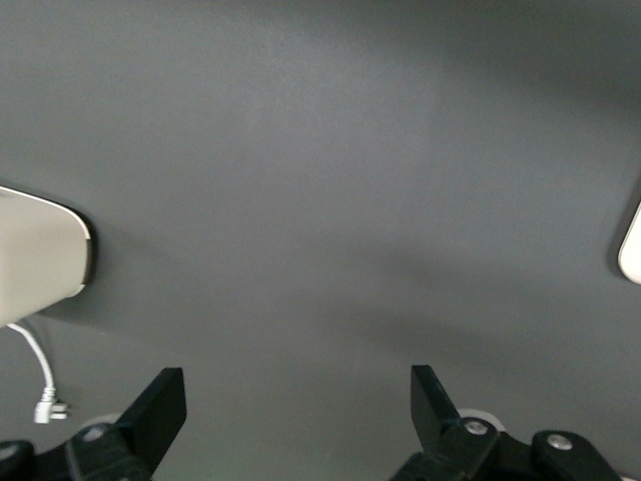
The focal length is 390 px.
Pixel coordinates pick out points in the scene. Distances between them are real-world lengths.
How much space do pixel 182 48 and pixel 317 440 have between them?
0.574 metres

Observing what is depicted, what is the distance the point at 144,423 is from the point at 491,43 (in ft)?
1.612

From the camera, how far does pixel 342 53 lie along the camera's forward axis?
45.6 centimetres

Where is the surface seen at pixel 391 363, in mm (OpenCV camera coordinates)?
(94, 166, 543)

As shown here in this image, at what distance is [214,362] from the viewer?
57.4cm

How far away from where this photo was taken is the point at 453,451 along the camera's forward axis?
9.7 cm

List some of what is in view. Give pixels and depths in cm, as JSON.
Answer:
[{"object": "toaster", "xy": [40, 263], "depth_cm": 45.5}]

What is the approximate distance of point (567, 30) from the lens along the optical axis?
1.396 feet

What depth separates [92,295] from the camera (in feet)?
1.867

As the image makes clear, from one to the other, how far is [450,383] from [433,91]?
386 mm

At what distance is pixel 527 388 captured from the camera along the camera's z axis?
1.739ft

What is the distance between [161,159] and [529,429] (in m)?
0.628

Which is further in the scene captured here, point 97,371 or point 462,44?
point 97,371

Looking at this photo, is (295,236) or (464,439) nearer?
(464,439)

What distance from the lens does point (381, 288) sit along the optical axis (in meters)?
0.519

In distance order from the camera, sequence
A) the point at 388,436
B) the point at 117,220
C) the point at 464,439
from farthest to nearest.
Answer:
the point at 388,436
the point at 117,220
the point at 464,439

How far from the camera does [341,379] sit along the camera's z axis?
0.557 m

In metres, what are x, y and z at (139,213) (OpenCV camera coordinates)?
(-0.253, -0.042, 0.531)
